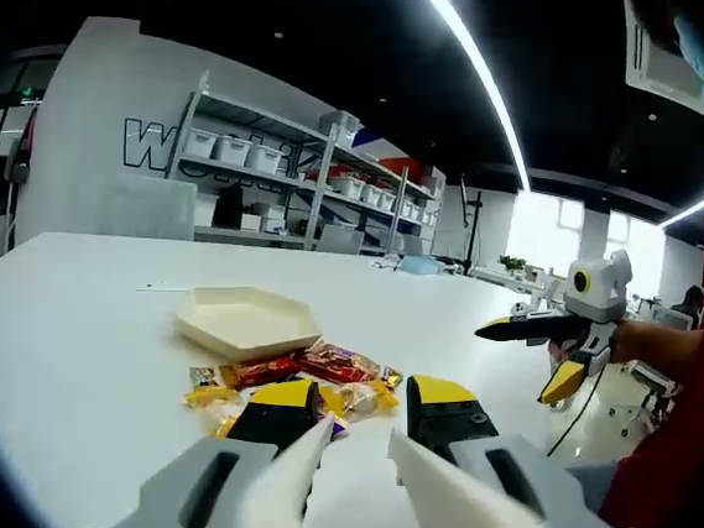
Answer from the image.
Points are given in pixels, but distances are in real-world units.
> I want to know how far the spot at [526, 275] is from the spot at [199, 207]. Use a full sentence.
The estimated distance from the spot at [199, 207] to the spot at [526, 275] is 379 centimeters.
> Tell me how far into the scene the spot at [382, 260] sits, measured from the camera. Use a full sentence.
From where the picture was taken, the spot at [382, 260] is about 158 centimeters away.
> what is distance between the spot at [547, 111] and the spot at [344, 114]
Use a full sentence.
The spot at [547, 111] and the spot at [344, 114] sit about 239 centimeters from each other.
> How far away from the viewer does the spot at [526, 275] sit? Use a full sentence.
From the viewpoint of this photo, the spot at [526, 275] is 290 centimeters away.
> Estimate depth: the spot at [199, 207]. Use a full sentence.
The spot at [199, 207] appears at a camera distance of 195 centimeters.
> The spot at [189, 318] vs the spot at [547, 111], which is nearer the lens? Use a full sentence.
When the spot at [189, 318] and the spot at [547, 111] are compared by distance to the camera, the closer is the spot at [189, 318].
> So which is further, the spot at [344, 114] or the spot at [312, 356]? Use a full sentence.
Comparing the spot at [312, 356] and the spot at [344, 114], the more distant object is the spot at [344, 114].
